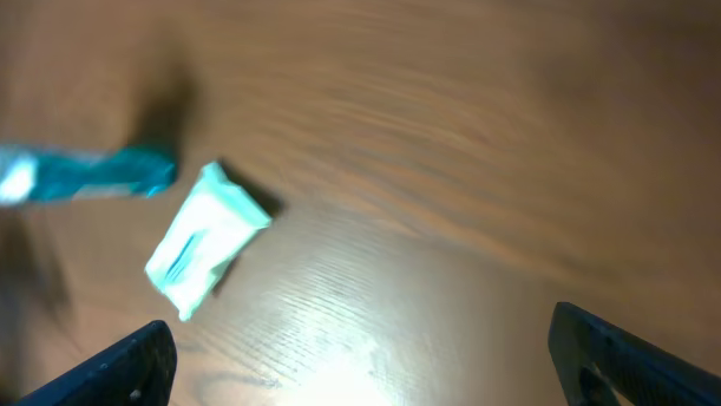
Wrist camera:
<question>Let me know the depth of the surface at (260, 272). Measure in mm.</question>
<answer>Approximately 358 mm.</answer>
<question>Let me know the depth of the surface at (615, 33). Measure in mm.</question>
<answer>Approximately 279 mm.</answer>
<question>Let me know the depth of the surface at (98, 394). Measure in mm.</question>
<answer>Approximately 62 mm.</answer>
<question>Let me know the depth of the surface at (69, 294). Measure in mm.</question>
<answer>Approximately 420 mm.</answer>
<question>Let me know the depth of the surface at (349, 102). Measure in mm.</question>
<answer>Approximately 326 mm.</answer>
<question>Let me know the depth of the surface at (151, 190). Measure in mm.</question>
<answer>Approximately 369 mm.</answer>
